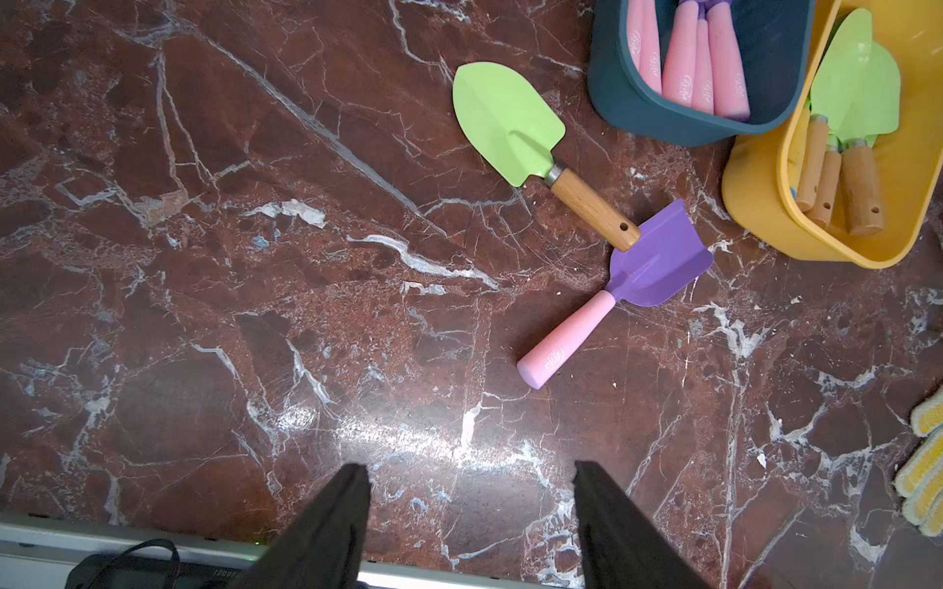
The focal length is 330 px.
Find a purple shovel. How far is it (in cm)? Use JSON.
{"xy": [650, 271], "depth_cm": 30.2}
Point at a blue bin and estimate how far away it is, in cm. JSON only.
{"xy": [771, 23], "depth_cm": 28.0}
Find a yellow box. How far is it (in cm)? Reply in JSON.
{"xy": [761, 209], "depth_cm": 28.8}
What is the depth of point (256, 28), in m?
0.239
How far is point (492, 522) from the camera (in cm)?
28.6
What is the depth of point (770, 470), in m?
0.348
